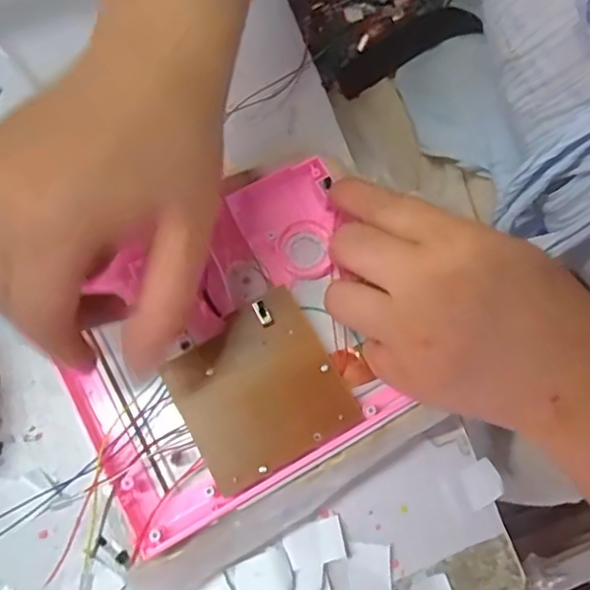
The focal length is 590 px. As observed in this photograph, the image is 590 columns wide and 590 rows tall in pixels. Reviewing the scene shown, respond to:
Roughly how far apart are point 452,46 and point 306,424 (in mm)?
294

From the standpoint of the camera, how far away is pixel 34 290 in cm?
18.6

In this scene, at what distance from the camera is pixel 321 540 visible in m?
0.293

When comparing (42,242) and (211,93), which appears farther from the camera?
(211,93)

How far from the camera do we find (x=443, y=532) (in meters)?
0.295

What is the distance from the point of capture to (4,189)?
7.21 inches

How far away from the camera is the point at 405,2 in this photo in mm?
711

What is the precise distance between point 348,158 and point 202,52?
0.140 metres

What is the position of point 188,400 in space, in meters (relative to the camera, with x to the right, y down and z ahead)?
(-0.049, 0.049, 0.272)

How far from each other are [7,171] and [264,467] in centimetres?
16.1

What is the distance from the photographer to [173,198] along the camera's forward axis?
208mm

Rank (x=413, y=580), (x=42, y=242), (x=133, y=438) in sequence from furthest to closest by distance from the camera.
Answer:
(x=413, y=580)
(x=133, y=438)
(x=42, y=242)

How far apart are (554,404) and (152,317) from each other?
0.158 m

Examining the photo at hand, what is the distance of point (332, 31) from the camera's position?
30.02 inches

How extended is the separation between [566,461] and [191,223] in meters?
0.168

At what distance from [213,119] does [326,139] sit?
0.446ft

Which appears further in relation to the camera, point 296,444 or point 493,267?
point 296,444

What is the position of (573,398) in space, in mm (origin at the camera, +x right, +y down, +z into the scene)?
(108, 40, 227)

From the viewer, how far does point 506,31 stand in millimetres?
261

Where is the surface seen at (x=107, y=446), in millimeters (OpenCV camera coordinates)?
(-83, 67, 259)

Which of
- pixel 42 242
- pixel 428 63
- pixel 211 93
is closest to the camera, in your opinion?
pixel 42 242

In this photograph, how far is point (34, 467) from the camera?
0.305 m
